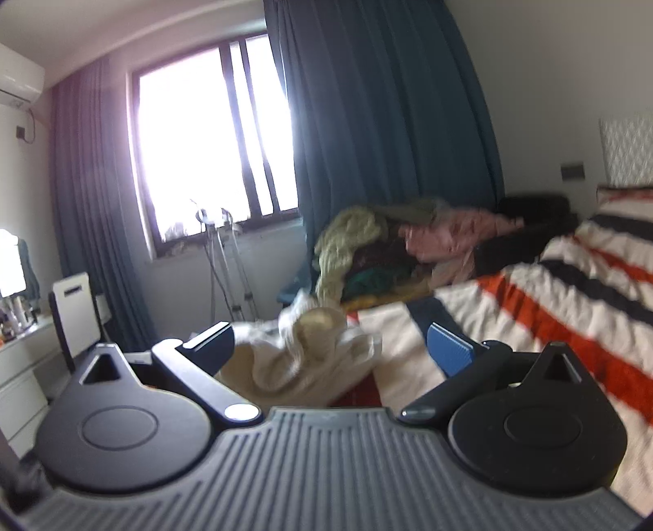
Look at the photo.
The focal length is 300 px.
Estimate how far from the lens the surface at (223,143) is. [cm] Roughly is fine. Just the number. 191
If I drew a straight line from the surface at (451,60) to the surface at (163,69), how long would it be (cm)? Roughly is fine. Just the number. 216
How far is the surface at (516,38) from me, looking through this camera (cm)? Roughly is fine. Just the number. 114
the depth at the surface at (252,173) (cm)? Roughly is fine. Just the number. 193
